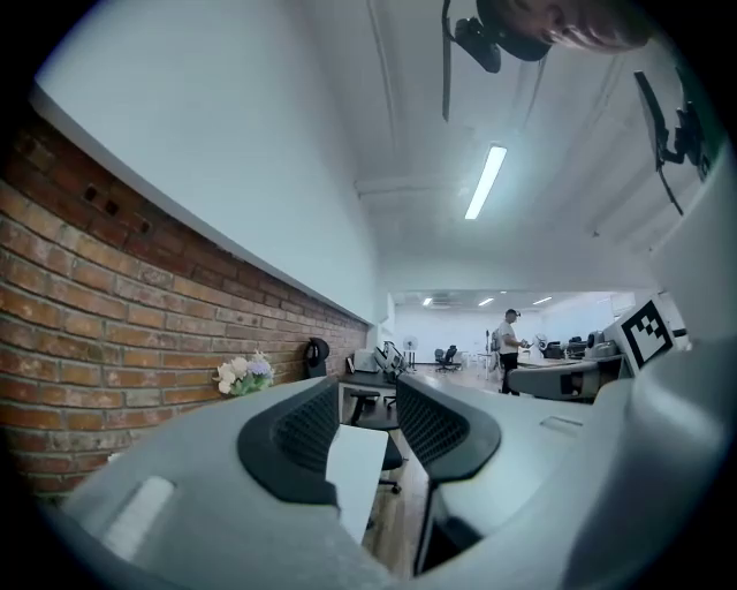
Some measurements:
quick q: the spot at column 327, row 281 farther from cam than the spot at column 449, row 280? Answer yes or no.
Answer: No
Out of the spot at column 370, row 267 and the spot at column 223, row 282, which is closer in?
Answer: The spot at column 223, row 282
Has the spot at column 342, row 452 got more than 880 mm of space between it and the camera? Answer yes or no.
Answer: No
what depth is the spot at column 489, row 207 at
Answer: ~2280 mm
